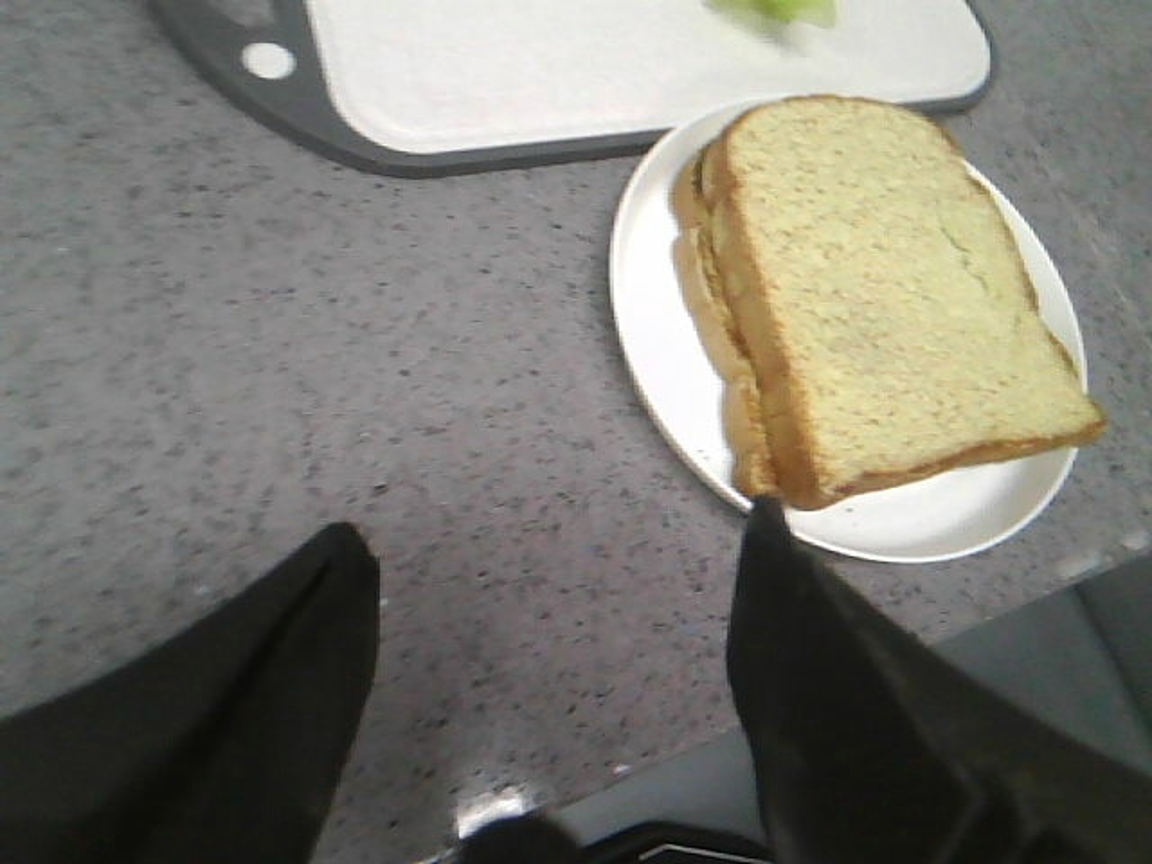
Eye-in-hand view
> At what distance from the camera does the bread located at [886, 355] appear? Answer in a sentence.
From the lens, the bread located at [886, 355] is about 289 mm away.
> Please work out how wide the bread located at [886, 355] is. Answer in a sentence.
The true width of the bread located at [886, 355] is 119 mm.
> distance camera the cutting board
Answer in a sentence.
The camera is separated from the cutting board by 320 mm.
